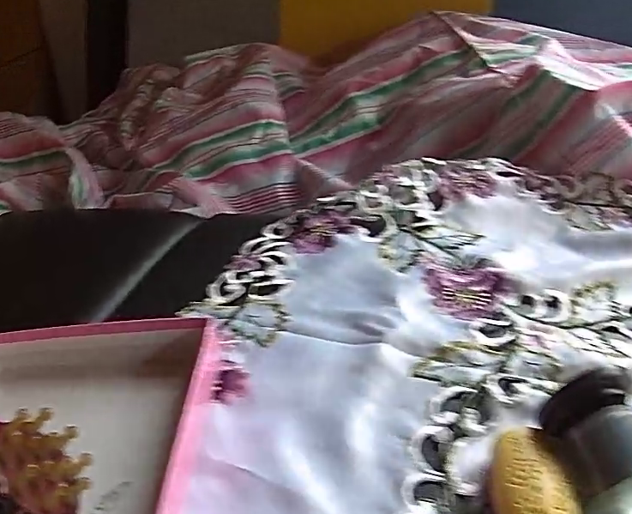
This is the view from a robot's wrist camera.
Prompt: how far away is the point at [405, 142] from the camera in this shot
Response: 24.4 in

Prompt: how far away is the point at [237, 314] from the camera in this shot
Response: 14.4 in

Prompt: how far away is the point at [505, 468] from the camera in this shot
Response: 8.7 in

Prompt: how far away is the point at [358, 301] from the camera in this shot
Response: 14.4 in

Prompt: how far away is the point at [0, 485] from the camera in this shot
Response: 7.7 in

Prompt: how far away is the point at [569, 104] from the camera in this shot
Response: 19.2 in

